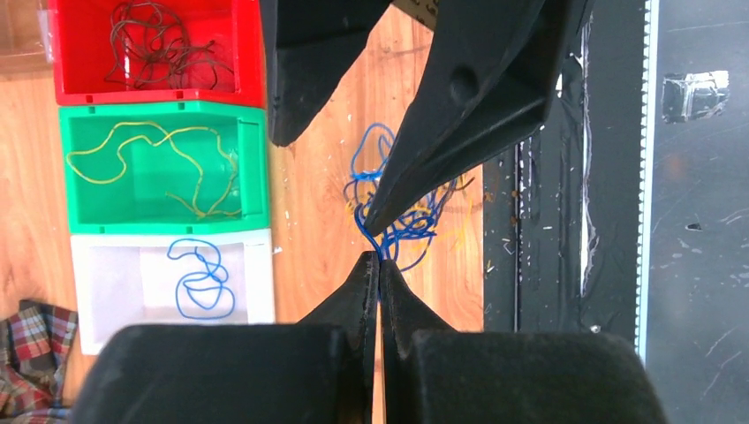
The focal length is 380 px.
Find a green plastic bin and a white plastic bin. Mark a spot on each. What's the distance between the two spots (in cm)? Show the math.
Green plastic bin: at (123, 202), depth ≈ 41.2 cm
White plastic bin: at (141, 273), depth ≈ 44.3 cm
Offset in the image plane ≈ 8.2 cm
Depth offset = 44.3 − 41.2 = 3.1 cm
Straight-line distance = √(offset in the image plane² + depth offset²) = √(8.2² + 3.1²) = 8.8 cm
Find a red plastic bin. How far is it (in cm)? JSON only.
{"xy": [219, 22], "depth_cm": 40.3}
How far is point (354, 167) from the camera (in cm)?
40.9
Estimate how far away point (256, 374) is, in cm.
3.2
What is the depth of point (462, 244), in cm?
40.7
